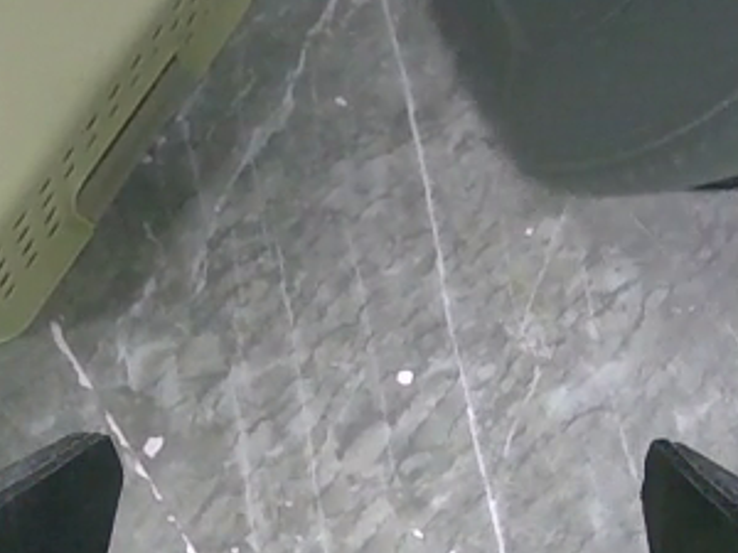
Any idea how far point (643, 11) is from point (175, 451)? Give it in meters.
Straight line: 0.244 meters.
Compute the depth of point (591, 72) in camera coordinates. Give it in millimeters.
Point (591, 72) sits about 379 millimeters away.
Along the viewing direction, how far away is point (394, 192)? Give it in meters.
Close to 0.449 meters.
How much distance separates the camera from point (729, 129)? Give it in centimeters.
I'd say 31.8 centimeters.
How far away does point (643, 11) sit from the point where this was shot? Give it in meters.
0.334 meters or so.
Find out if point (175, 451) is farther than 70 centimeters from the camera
No.
